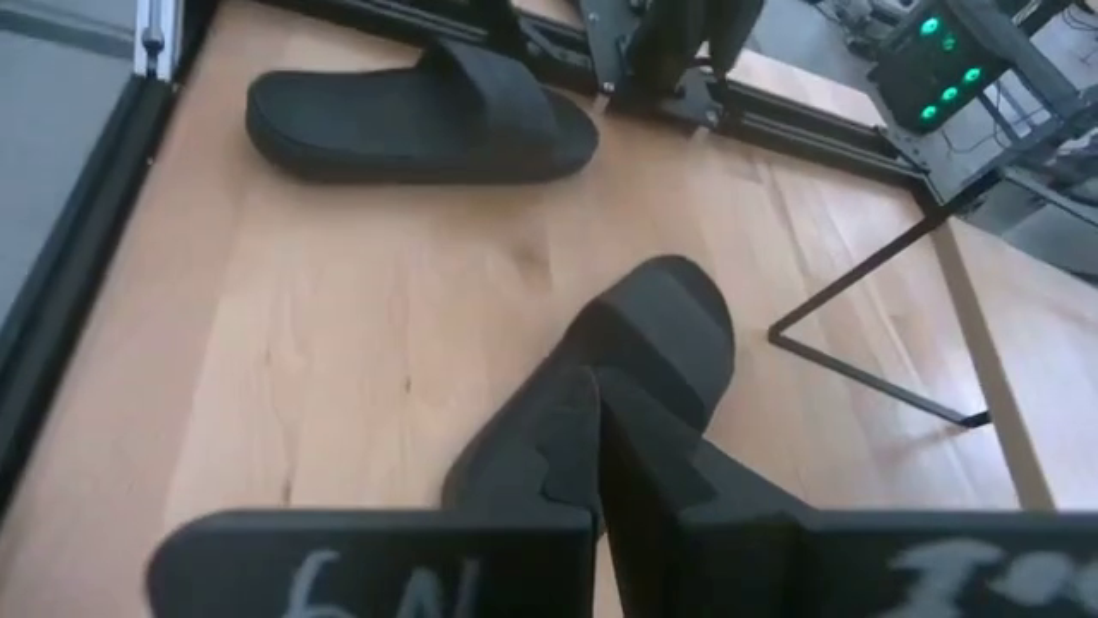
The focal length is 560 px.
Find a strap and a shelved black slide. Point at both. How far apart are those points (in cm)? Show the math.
Strap: at (520, 121), depth ≈ 36.3 cm
Shelved black slide: at (452, 121), depth ≈ 36.0 cm
Difference in the image plane ≈ 4.4 cm
Depth difference = 36.3 − 36.0 = 0.3 cm
Distance = √(difference in the image plane² + depth difference²) = √(4.4² + 0.3²) = 4.4 cm
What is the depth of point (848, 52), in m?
3.301
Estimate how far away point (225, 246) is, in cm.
29.7
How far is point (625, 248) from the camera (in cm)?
41.2
